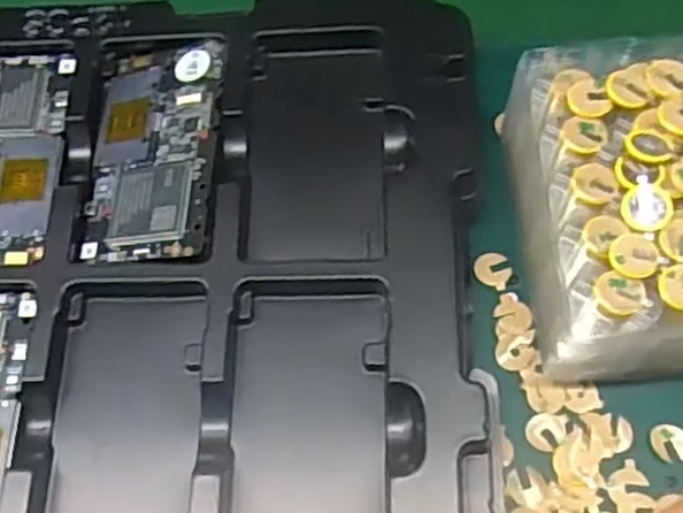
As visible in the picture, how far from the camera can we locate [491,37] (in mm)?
1252

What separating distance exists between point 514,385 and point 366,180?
0.12 meters

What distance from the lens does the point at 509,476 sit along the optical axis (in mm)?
363

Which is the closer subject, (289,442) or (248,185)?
(289,442)

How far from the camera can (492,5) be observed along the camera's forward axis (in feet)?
4.00

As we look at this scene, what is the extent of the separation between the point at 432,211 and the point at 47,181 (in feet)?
0.64

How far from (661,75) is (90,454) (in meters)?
0.31

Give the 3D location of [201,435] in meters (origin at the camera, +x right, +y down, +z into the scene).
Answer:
(-0.063, 0.080, 0.354)

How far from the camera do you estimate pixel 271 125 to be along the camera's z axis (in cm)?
42.0

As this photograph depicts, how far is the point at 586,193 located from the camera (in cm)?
35.3

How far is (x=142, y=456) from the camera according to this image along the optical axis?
350 millimetres

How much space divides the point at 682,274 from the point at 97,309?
0.26 meters

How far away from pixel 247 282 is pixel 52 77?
0.17m

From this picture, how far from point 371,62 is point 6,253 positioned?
0.693 ft

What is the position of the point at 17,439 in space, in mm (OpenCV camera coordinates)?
(-146, 83, 350)

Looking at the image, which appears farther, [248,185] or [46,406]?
[248,185]

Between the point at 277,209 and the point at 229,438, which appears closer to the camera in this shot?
the point at 229,438

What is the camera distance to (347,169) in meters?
0.40

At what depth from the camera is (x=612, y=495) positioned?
0.36m

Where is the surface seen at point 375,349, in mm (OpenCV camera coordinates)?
(15, 42, 364)

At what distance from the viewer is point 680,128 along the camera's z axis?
0.36 metres
